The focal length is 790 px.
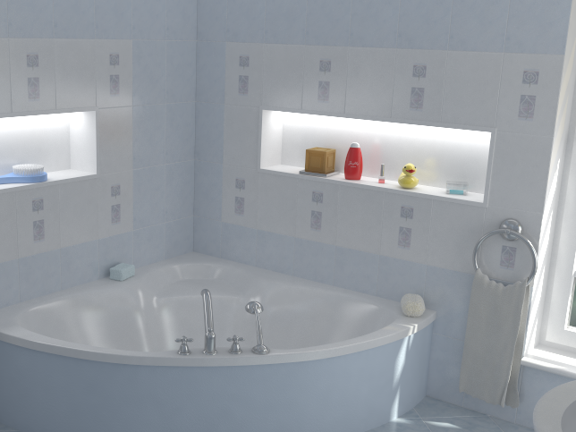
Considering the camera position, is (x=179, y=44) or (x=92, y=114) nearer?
(x=92, y=114)

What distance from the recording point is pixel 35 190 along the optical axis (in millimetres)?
3655

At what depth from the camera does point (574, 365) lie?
3.60m

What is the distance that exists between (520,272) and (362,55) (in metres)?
1.26

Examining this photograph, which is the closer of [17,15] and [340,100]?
[17,15]

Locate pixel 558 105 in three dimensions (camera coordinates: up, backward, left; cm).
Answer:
(46, -342, -112)

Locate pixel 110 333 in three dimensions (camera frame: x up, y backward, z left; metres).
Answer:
(-0.59, -3.93, 0.89)

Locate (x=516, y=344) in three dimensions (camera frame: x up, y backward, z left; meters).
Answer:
(-0.58, -3.65, -1.03)

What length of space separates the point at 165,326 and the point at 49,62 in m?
1.45

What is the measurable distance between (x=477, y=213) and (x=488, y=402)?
0.88 metres

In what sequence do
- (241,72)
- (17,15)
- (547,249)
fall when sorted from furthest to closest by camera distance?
(241,72) > (547,249) > (17,15)

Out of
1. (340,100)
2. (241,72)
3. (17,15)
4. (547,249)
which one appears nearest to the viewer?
(17,15)

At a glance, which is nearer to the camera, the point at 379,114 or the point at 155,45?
the point at 379,114

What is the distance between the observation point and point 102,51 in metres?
3.87

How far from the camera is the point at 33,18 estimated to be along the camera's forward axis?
11.5ft

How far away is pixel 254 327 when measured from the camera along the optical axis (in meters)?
4.14

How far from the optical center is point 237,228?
4.49m

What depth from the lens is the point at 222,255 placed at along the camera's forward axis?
4.58 meters

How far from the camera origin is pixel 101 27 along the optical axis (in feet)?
12.6

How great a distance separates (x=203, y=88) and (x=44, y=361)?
188 cm

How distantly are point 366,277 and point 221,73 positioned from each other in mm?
1371

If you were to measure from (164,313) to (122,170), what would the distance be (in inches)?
30.8

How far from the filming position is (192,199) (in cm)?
463
